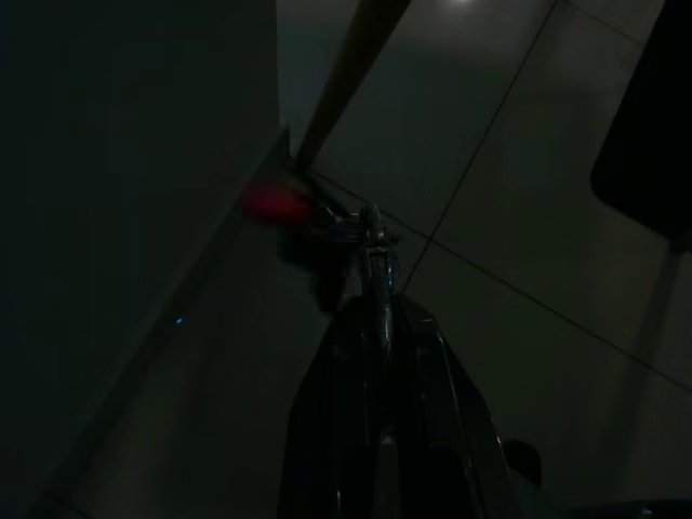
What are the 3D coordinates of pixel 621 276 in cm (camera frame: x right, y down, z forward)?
(47.1, 2.1, 74.7)

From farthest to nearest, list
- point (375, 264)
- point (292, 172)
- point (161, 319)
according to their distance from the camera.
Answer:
point (292, 172), point (161, 319), point (375, 264)

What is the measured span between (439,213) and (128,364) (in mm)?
508

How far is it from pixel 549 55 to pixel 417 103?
11.46 inches

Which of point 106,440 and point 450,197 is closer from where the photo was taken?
point 106,440

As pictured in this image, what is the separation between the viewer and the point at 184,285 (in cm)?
54.9

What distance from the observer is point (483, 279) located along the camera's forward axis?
2.310ft

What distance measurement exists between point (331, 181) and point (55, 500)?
1.856 feet

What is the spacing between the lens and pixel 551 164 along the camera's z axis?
2.540ft

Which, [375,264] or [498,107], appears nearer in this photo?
[375,264]

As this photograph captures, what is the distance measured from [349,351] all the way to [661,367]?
0.834 metres

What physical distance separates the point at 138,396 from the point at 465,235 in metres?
0.548

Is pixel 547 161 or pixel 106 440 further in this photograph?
pixel 547 161

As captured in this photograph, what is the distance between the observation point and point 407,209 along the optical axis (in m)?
0.711

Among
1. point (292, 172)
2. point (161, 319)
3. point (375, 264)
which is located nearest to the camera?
point (375, 264)

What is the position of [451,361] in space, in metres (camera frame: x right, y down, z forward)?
(0.019, 0.018, 0.080)

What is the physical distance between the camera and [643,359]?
2.354 ft

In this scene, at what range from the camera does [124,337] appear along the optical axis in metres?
0.469

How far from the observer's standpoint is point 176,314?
0.578 metres

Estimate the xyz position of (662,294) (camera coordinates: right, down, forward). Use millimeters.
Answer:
(546, 54, 750)

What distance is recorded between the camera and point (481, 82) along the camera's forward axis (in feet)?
2.582

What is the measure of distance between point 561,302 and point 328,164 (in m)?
0.451

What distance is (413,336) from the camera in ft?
0.272
